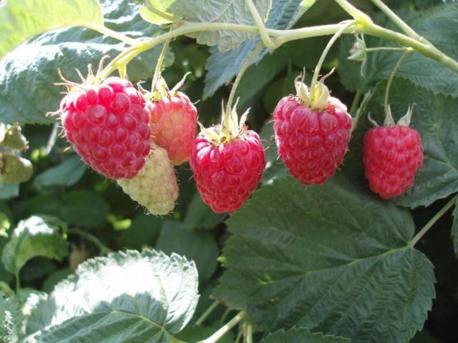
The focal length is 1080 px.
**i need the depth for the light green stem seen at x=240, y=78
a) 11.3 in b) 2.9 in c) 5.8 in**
a

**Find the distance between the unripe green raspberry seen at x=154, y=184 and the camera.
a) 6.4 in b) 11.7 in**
b

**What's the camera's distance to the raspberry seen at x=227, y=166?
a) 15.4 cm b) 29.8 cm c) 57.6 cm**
b

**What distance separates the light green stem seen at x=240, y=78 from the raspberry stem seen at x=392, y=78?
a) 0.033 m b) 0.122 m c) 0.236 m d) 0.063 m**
d

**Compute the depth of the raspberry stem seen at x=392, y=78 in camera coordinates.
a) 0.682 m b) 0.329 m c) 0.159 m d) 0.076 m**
b

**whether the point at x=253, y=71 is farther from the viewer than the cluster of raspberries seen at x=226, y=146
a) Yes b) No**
a

